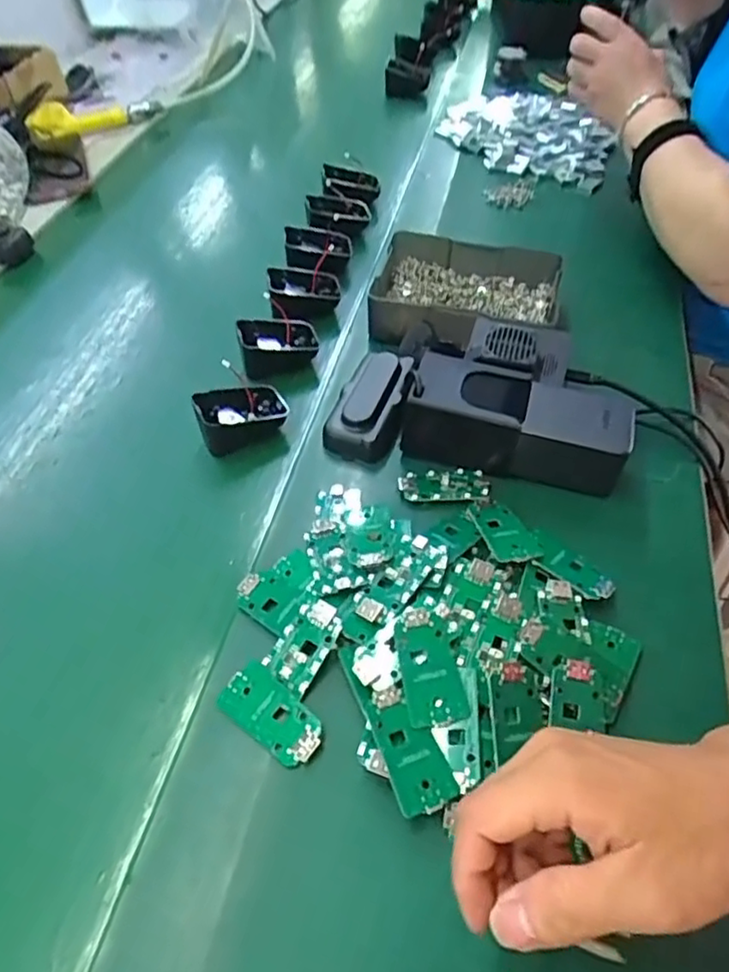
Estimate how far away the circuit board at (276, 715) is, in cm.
36.4
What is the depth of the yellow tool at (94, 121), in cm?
92.4
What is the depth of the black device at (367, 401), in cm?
51.4
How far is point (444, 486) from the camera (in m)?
0.466
